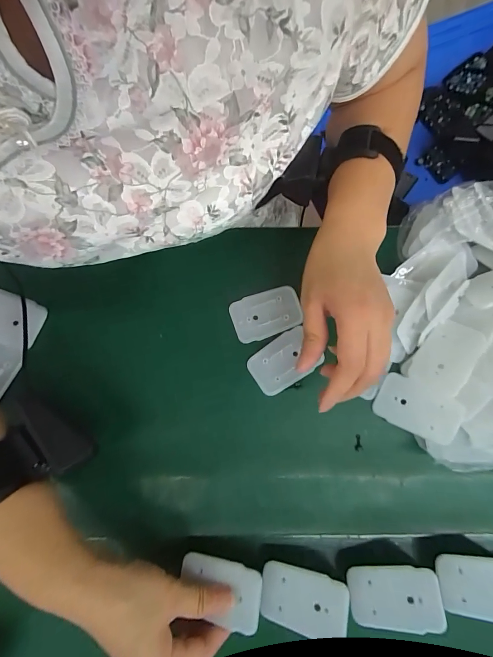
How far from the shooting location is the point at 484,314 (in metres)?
0.298

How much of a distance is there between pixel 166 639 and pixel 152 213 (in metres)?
0.283

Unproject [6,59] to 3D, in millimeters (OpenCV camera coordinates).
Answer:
(-92, -103, 126)

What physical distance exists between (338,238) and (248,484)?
24.3cm

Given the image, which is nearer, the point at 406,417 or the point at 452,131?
the point at 406,417

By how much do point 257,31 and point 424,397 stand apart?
288 millimetres

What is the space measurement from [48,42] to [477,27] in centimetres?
77.8

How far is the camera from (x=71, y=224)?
207 mm

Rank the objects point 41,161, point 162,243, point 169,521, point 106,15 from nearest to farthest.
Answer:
point 106,15 < point 41,161 < point 162,243 < point 169,521

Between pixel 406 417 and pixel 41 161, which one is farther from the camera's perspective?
pixel 406 417

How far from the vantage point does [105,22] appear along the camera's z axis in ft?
0.418

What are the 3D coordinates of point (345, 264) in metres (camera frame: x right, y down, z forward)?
(0.071, -0.046, 0.235)

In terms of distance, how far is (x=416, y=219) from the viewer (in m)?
0.348

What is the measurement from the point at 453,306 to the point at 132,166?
0.289 m

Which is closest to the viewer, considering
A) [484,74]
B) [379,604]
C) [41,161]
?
[41,161]

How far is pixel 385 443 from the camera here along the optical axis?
301mm

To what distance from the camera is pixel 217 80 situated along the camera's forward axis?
160mm

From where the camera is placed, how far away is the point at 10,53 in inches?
4.91

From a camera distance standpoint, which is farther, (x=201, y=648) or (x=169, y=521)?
(x=169, y=521)

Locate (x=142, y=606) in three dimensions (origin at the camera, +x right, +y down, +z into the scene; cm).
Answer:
(-6.8, 18.3, 21.7)

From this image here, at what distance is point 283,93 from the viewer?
6.92 inches

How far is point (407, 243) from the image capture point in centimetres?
34.1

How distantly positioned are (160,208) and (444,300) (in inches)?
10.25
